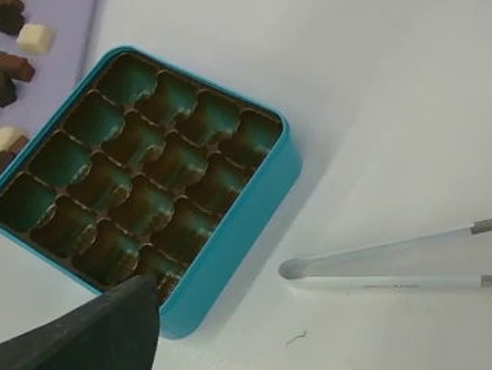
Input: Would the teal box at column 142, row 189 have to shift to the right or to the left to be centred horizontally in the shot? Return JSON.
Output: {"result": "right"}
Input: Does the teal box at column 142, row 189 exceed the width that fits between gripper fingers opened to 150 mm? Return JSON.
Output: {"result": true}
